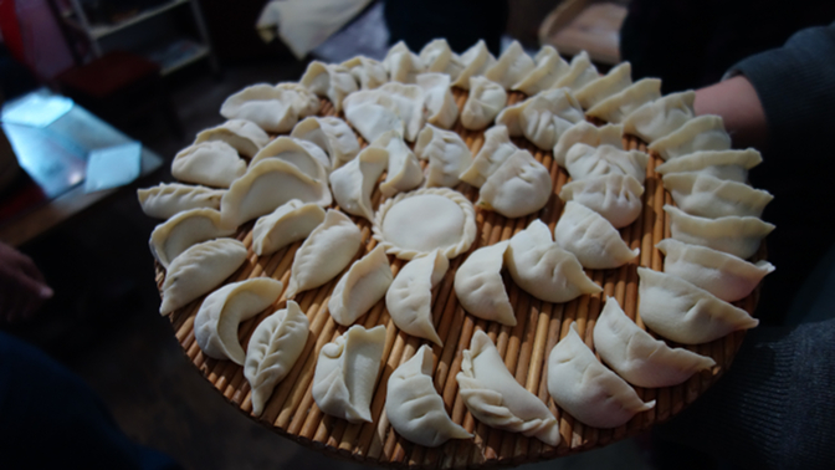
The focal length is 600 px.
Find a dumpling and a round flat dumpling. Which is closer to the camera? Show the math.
Dumpling: pixel (686, 310), depth ≈ 37.2 cm
Round flat dumpling: pixel (426, 223), depth ≈ 44.8 cm
Comparison: 37.2 < 44.8
Answer: dumpling
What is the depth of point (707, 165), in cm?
46.0
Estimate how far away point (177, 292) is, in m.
0.41
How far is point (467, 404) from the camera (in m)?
0.35
